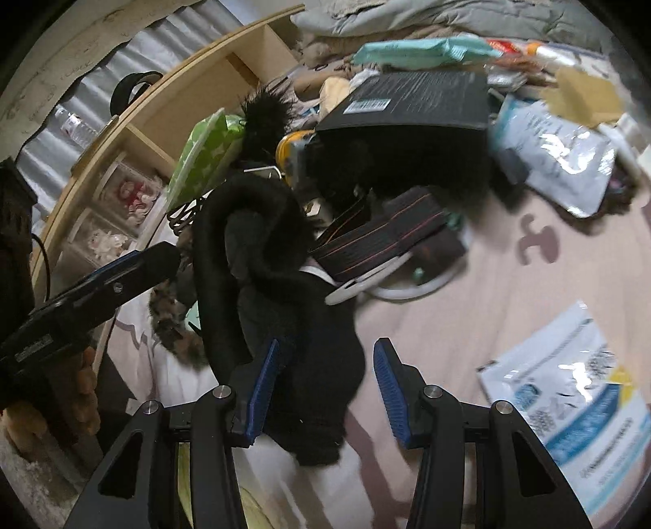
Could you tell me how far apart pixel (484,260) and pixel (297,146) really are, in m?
About 0.153 m
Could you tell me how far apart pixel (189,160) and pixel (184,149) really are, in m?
About 0.022 m
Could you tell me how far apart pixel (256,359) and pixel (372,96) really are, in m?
About 0.171 m
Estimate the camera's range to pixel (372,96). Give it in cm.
About 13.4 cm
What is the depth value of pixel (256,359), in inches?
About 3.8 in
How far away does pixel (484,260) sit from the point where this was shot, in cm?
About 11.7 cm
